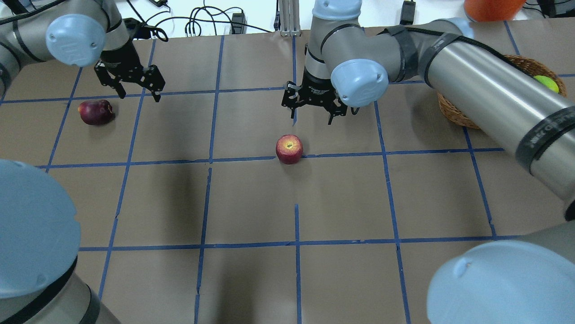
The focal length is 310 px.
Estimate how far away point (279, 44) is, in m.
1.05
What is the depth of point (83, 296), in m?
0.34
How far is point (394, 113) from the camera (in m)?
0.93
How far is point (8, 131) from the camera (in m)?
0.98
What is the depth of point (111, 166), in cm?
90.2
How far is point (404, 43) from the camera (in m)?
0.46
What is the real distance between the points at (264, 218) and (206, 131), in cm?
32.2
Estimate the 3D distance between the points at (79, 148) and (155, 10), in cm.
68.0
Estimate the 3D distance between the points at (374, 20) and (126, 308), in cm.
120.8
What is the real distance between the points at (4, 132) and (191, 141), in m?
0.60
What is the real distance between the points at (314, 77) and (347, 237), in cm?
40.7
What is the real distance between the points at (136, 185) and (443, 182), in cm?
83.2
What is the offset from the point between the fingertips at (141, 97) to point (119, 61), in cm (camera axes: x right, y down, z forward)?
1.7, -4.8, -13.4
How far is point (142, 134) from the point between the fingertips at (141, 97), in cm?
17.6
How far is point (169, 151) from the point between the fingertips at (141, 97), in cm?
17.7
